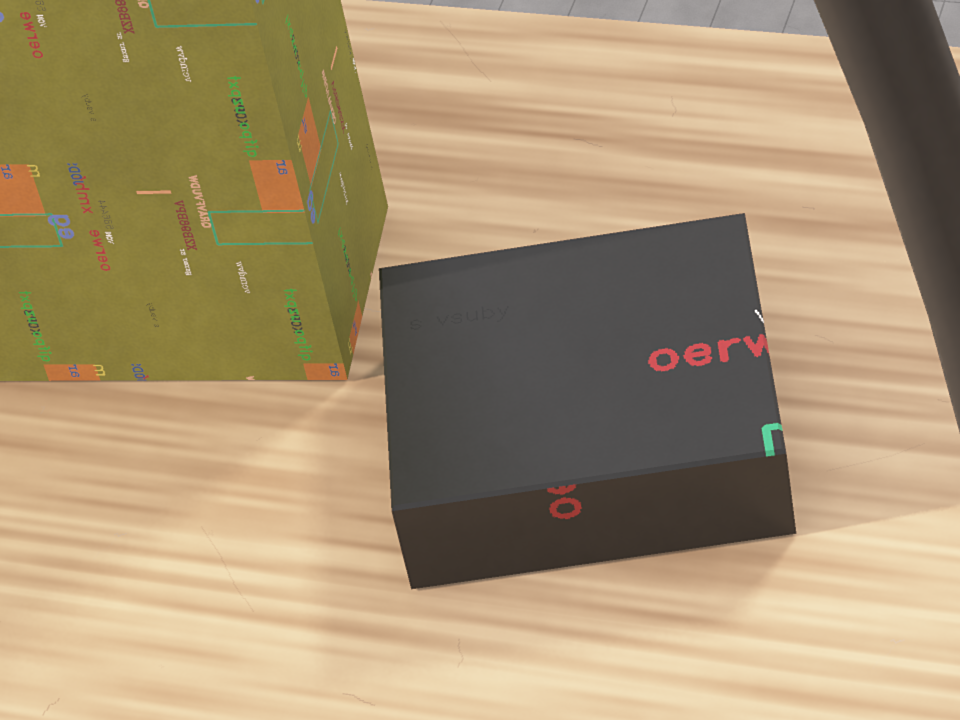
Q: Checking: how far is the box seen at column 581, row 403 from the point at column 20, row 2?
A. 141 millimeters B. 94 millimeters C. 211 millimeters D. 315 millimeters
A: A
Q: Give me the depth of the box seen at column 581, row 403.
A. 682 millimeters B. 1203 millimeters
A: A
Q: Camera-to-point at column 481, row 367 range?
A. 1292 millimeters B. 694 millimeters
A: B
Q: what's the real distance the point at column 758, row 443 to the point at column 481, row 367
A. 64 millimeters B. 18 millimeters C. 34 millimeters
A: A
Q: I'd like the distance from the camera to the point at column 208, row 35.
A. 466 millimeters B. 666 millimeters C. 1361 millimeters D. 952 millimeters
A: B
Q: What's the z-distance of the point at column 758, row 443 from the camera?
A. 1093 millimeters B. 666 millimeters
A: B
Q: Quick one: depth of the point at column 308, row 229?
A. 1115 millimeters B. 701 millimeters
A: B
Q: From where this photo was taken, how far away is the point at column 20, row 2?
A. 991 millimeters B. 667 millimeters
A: B
